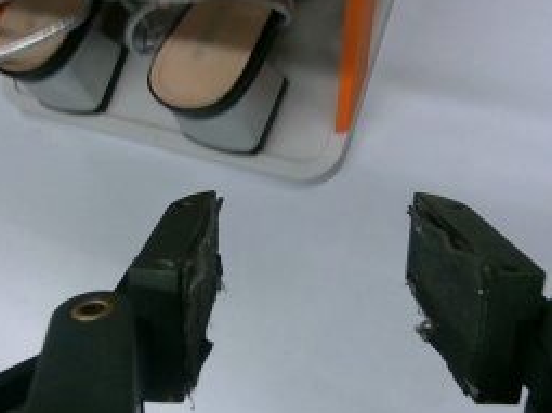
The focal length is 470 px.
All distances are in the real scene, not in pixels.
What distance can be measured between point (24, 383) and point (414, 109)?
0.772 feet

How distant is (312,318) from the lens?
245 mm

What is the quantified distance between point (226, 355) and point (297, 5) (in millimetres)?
207

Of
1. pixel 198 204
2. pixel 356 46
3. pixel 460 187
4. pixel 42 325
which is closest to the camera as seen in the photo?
pixel 198 204

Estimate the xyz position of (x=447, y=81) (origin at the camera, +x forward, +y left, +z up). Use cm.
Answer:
(25.7, -9.4, 6.9)

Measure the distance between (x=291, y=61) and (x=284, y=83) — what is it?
0.046ft

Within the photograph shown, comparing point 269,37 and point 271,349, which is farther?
point 271,349

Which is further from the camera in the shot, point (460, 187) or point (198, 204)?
point (460, 187)

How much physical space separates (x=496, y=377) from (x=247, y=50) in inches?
7.16

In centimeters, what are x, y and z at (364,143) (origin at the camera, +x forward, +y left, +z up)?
(26.0, -4.9, 3.5)

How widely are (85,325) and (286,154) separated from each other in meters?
0.203

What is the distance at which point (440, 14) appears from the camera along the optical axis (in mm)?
267

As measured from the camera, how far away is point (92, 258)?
28.4 centimetres

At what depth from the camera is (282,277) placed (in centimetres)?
25.4

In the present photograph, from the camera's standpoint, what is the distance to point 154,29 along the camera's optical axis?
258 mm

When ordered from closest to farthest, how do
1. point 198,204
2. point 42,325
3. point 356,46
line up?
point 198,204 → point 356,46 → point 42,325

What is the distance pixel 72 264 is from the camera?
0.286 metres

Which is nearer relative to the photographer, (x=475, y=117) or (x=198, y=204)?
(x=198, y=204)

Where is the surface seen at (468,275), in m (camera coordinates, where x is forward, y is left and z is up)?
(0.076, -0.031, -0.011)

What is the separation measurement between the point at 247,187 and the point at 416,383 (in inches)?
5.31

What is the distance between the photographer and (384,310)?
0.238 m

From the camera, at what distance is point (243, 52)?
0.718 ft

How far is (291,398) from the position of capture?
239 mm
